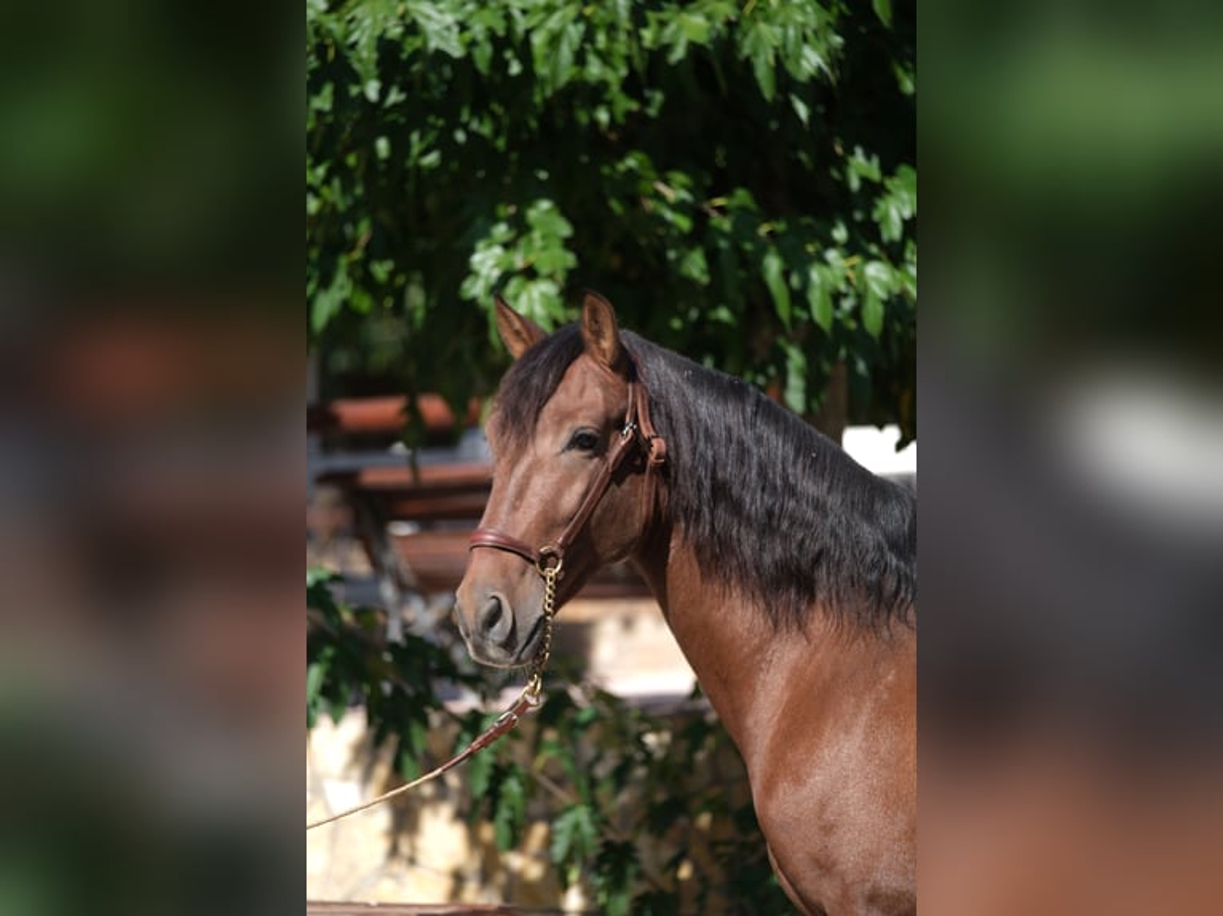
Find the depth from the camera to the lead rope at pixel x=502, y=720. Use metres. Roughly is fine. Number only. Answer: 3.4
